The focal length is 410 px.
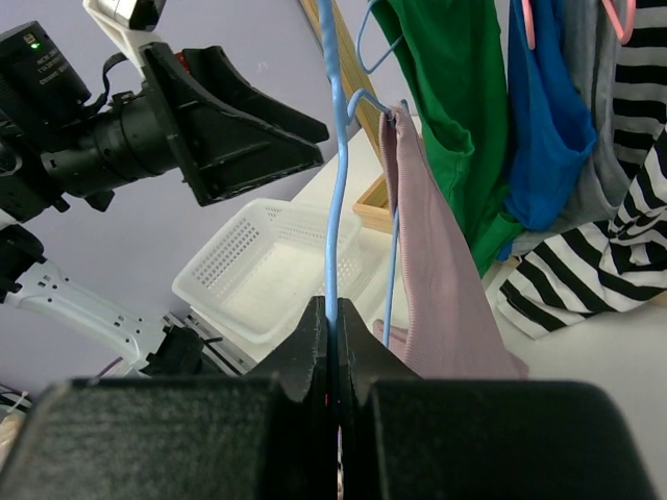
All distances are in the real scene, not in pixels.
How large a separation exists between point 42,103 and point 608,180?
49.9 cm

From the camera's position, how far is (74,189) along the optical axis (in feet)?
1.04

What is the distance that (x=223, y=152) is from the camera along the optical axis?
0.877 feet

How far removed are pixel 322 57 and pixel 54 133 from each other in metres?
0.87

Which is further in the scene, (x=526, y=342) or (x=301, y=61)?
(x=301, y=61)

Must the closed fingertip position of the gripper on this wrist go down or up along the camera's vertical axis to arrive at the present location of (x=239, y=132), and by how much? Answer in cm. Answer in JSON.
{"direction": "up", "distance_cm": 9.7}

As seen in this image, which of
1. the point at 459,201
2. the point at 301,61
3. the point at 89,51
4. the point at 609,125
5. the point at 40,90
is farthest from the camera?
the point at 301,61

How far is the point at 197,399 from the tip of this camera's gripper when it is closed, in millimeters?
117

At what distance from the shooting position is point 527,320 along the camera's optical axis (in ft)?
1.66

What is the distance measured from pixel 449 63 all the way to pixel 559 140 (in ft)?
0.51

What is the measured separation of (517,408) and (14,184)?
392 millimetres

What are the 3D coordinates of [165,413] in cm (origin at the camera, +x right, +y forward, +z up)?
(-1.4, 3.2, -1.3)

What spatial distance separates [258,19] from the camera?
2.967 feet

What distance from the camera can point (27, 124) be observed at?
0.28m

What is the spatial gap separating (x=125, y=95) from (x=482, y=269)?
458mm

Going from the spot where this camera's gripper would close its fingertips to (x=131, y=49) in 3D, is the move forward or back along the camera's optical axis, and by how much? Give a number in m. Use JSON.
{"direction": "forward", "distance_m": 0.113}

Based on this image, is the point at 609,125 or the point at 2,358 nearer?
the point at 609,125

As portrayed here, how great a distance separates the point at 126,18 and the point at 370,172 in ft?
2.37

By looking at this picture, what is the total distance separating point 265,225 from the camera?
2.933 ft

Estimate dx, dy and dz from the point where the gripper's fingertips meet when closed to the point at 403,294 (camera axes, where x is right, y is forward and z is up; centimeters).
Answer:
(10.7, 50.2, -4.4)

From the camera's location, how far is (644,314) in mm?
464

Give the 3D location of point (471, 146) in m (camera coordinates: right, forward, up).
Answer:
(0.141, 0.430, 0.114)

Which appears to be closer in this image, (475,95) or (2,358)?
(475,95)

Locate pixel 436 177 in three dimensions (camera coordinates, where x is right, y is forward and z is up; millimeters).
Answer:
(115, 477, 90)

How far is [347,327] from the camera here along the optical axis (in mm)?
112

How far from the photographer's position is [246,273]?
88.0 centimetres

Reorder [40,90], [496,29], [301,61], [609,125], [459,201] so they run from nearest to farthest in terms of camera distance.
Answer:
1. [40,90]
2. [609,125]
3. [459,201]
4. [496,29]
5. [301,61]
